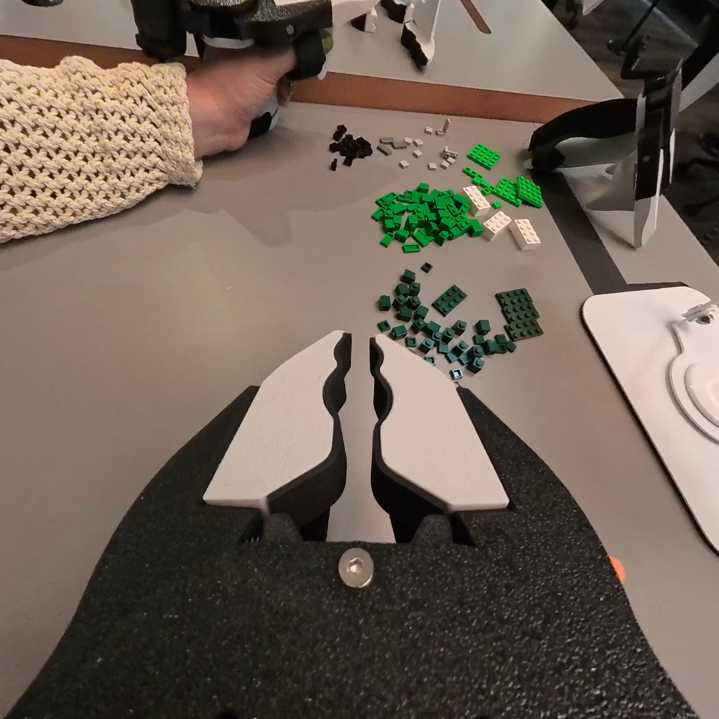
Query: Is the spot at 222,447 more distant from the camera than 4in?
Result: no
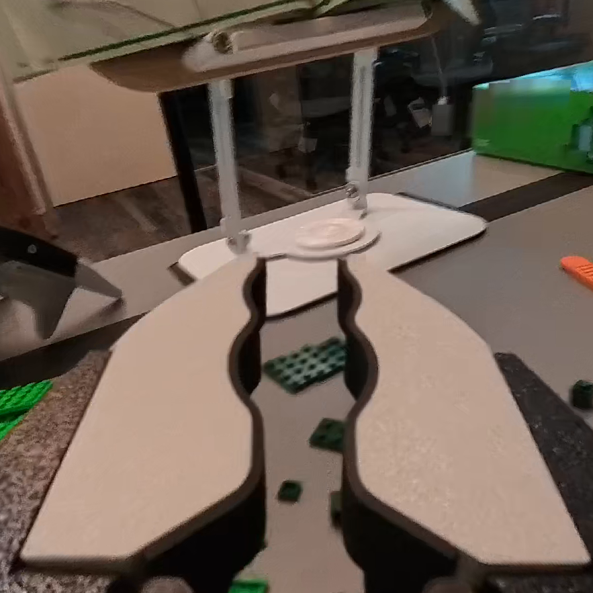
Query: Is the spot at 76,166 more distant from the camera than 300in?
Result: no
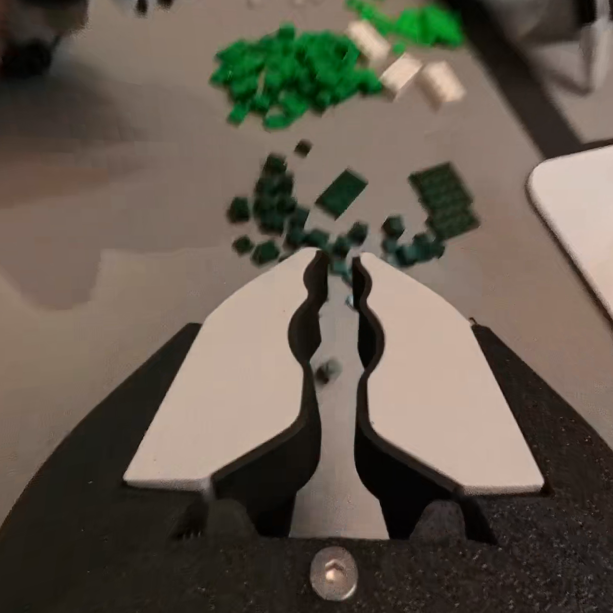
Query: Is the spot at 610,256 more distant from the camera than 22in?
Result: no
